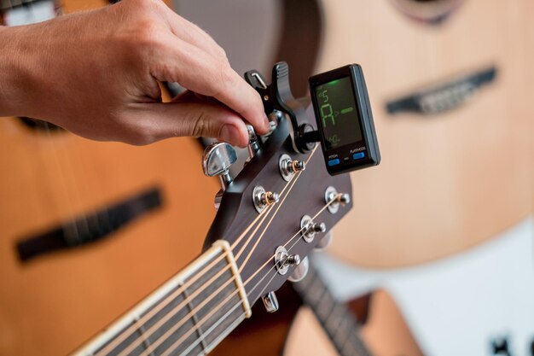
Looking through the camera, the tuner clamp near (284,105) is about 0.573 meters away.
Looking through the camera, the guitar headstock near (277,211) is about 0.577 meters away.
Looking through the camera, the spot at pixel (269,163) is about 0.567 meters away.
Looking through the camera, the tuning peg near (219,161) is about 0.545 meters away.
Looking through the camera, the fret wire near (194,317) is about 0.519 meters away.
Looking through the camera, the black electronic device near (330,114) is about 0.559 meters away.
